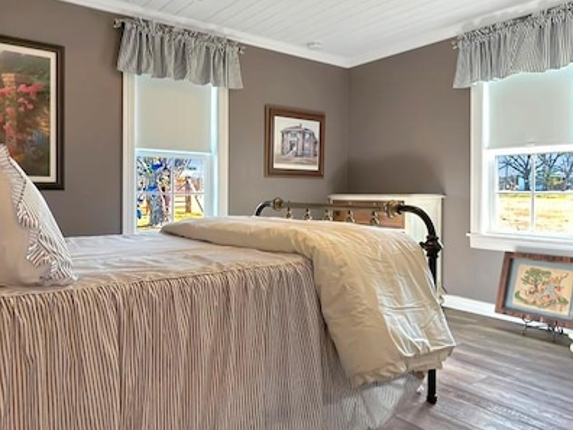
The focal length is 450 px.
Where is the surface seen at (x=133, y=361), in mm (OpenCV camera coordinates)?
(-436, 414, 1324)

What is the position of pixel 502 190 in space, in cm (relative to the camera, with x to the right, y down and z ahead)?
(186, -22, 386)

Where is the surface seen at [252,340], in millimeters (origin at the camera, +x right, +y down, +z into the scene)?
(-117, 431, 1593)

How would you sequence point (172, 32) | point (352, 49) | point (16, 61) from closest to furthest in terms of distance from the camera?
point (16, 61) < point (172, 32) < point (352, 49)

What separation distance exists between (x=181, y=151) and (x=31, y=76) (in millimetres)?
1271

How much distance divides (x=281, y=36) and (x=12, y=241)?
3690 millimetres

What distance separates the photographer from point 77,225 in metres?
3.49

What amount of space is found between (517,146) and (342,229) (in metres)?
2.40

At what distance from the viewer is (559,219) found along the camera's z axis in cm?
351

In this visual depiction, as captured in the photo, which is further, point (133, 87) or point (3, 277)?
point (133, 87)

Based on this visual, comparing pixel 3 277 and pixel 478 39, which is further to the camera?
pixel 478 39

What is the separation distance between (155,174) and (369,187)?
7.39ft

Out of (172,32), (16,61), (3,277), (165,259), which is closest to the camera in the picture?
(3,277)

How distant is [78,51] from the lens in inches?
135

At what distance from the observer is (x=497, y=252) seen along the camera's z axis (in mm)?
3871

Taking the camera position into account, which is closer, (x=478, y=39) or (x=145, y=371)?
(x=145, y=371)

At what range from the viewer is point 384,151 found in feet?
15.4

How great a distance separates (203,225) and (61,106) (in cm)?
179

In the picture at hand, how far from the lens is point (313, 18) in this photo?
3.80 metres

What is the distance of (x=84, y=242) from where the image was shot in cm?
237

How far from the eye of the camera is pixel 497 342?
10.8 feet

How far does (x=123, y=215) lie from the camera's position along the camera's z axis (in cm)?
370

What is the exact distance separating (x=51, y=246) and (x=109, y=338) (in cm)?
29
